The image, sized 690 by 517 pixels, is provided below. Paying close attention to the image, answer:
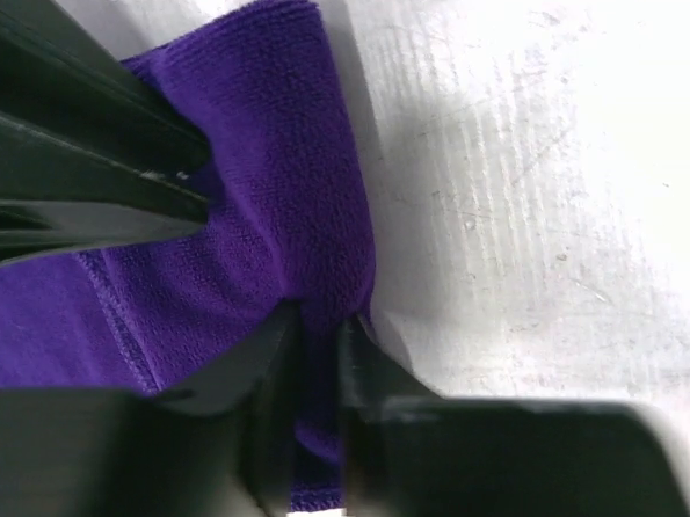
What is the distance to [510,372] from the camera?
151mm

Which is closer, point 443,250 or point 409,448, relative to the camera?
point 409,448

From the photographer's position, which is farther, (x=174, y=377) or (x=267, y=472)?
(x=174, y=377)

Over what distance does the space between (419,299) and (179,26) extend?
0.371ft

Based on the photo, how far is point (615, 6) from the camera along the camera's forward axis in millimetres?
104

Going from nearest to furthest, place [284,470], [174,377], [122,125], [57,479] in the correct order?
[57,479] → [284,470] → [122,125] → [174,377]

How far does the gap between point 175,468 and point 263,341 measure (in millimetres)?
61

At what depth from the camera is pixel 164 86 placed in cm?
12.6

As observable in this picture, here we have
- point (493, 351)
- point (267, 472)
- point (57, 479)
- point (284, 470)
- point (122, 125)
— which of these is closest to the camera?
point (57, 479)

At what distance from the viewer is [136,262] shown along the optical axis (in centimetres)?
16.2

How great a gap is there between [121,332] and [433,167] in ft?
0.45

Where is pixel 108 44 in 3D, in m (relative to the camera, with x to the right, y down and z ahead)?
(-0.077, -0.070, 0.146)

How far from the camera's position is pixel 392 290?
0.15 m

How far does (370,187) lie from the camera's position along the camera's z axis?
13.9cm

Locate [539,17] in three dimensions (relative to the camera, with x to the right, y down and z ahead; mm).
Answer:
(46, -57, 109)

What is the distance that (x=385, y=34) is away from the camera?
4.74 inches

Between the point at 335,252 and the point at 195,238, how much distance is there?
53 millimetres

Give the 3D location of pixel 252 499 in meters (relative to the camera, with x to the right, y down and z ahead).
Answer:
(-0.014, 0.036, 0.067)

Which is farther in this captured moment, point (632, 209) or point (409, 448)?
point (632, 209)

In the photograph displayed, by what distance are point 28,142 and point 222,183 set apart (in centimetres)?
5.7

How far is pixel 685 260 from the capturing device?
0.396 feet

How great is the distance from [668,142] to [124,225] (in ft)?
0.45

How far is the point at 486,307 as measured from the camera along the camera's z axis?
0.14 meters
